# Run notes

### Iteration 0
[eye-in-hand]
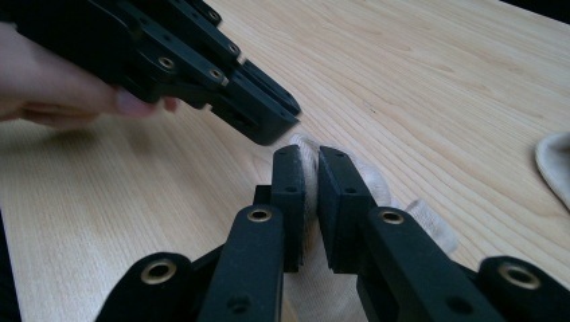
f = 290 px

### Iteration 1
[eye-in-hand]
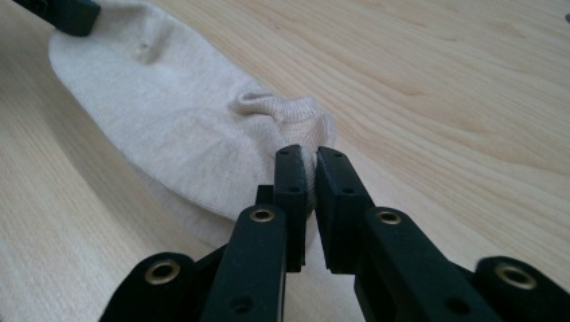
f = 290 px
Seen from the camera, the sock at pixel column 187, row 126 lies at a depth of 12.2 centimeters.
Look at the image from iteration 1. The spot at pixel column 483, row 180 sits 17.8 centimeters from the camera.
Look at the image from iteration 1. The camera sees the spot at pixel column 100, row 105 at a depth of 13.7 centimeters.
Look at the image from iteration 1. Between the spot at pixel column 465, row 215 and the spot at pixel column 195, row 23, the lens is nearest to the spot at pixel column 465, row 215.
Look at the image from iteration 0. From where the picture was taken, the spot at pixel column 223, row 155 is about 20.0 centimeters away.
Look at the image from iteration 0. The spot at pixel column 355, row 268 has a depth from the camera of 7.8 centimeters.
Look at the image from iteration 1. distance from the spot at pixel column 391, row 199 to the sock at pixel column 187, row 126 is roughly 11.6 centimeters
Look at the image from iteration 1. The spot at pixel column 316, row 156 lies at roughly 10.3 centimeters from the camera.
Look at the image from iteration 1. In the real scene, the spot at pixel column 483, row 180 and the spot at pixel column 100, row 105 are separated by 21.6 centimeters, point to point.
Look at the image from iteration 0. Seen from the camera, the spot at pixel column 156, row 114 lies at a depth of 22.3 centimeters.
